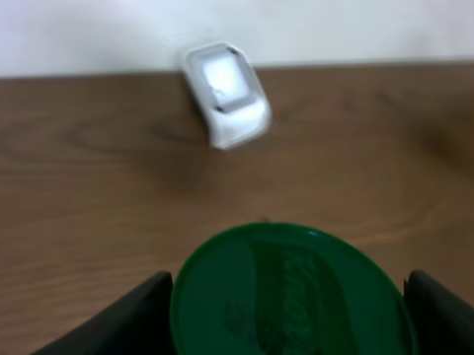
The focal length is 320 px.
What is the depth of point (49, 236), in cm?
37.0
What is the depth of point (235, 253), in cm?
9.0
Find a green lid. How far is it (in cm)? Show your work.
Position in the image: (281, 292)
Edges: (175, 288), (396, 288)
Apparent span = 396 - 175 = 221 px
Physical span ~ 5.9 cm
Depth = focal length * physical span / apparent span = 320 * 5.9 / 221 = 8.5 cm
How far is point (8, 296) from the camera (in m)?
0.34
